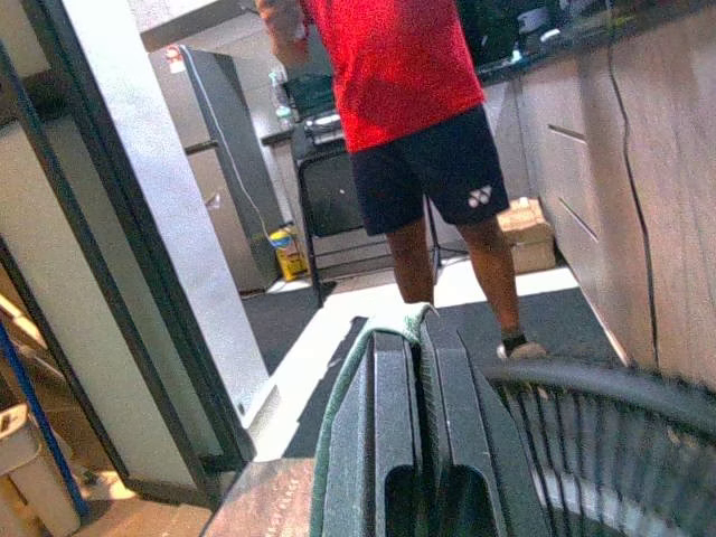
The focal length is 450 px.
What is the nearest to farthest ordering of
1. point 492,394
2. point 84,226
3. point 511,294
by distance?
point 492,394, point 84,226, point 511,294

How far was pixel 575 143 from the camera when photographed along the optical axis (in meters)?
1.210

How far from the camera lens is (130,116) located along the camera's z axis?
1033mm

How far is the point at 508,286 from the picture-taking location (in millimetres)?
1188

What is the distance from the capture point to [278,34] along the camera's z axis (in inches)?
36.45

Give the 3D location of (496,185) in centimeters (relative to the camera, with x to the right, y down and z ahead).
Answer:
(32.1, -18.3, 104.7)

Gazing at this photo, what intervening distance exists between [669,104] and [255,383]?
1.142 metres

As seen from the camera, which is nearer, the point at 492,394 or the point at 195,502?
the point at 492,394

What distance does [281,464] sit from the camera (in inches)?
45.96

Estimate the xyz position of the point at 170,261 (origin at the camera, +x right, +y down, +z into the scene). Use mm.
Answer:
(-431, -8, 1051)

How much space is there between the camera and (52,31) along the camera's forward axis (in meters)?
0.877

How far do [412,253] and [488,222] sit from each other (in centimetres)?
21.6

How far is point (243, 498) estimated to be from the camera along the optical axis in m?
1.091

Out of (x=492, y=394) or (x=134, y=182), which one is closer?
(x=492, y=394)

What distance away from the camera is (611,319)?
119.8 cm

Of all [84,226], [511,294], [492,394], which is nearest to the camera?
[492,394]

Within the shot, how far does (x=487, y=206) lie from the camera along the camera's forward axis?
3.458 feet

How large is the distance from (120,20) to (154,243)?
1.756ft

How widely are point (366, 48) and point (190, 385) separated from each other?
879mm

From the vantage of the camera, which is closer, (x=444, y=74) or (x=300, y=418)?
(x=444, y=74)

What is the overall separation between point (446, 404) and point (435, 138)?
1.007 m

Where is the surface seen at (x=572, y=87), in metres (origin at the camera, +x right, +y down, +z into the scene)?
(0.537, -0.441, 1.127)
